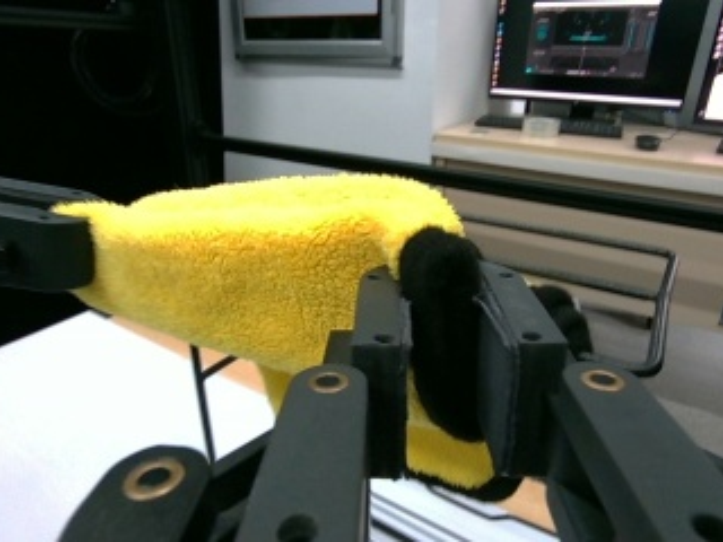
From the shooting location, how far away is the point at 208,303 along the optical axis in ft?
0.44

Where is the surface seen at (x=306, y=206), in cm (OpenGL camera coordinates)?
(-1.3, 1.6, -12.0)

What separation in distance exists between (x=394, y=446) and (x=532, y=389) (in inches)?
0.89

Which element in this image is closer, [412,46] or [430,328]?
[430,328]

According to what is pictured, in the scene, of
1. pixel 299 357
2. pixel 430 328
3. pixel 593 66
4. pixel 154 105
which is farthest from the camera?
pixel 154 105

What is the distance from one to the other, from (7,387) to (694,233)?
1.33 meters

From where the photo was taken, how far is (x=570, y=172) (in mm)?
1197

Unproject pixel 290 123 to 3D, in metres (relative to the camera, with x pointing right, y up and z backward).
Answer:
(-0.235, 0.494, -1.655)

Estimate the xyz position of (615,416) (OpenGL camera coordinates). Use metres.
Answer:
(0.031, -0.018, -0.058)

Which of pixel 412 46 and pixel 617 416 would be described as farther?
pixel 412 46

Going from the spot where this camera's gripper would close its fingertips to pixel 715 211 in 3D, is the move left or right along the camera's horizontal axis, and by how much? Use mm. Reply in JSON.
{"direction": "right", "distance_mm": 599}

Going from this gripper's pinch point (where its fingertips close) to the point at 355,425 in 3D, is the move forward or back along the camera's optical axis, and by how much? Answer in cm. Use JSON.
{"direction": "back", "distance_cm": 5.5}

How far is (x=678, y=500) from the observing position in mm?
45

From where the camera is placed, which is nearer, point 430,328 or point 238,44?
point 430,328

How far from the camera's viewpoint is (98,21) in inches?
52.55

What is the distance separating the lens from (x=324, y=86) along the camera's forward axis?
60.49 inches

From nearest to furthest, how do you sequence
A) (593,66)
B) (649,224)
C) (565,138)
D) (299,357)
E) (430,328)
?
(430,328) < (299,357) < (649,224) < (565,138) < (593,66)

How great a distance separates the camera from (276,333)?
129 mm

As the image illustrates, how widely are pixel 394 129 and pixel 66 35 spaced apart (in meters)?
0.91

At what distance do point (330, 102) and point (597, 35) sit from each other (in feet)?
2.75

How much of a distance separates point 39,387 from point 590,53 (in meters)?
1.61

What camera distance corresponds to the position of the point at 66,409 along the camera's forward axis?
1.693 feet

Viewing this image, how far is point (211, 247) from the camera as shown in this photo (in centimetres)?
12.7

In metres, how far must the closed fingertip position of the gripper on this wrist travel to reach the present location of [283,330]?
0.04

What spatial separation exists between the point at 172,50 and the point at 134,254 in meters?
1.47

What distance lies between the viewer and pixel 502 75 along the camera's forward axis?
64.45 inches

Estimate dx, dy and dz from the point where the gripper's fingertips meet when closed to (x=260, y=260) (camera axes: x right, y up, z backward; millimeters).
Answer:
(-41, 11, -10)
